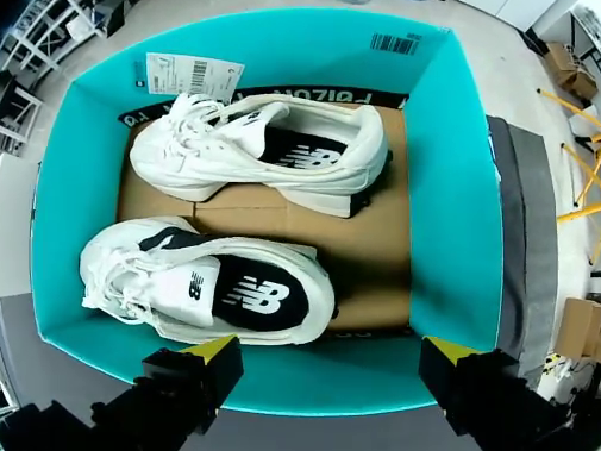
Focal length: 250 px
the paper tag near (189, 75) depth	21.9 cm
closest to lens, the surface at (194, 293) or the surface at (526, 280)	the surface at (194, 293)
the surface at (187, 298) compared to the surface at (251, 230), nearer	the surface at (187, 298)
the surface at (411, 50)/the surface at (358, 257) closer to camera	the surface at (411, 50)
the surface at (223, 439) observed depth	25.0 cm
the surface at (223, 439) distance from the paper tag near (189, 75)	46.7 cm
true distance the surface at (251, 230) to the surface at (358, 257)	12.2 cm
